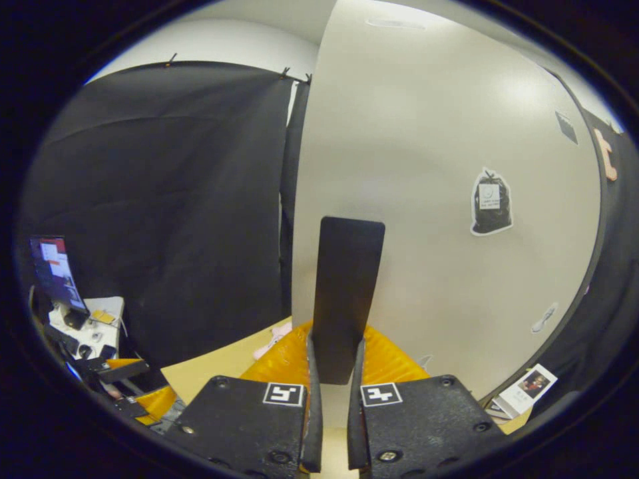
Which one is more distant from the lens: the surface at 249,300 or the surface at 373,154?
The surface at 249,300

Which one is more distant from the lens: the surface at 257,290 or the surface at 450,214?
The surface at 257,290

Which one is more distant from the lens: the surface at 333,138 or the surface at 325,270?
The surface at 333,138

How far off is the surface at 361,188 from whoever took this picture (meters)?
0.134 metres

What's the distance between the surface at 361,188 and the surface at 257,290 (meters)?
0.622 metres

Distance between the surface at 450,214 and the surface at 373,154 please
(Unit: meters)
0.073 metres

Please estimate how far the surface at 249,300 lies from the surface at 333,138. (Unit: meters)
0.672 metres

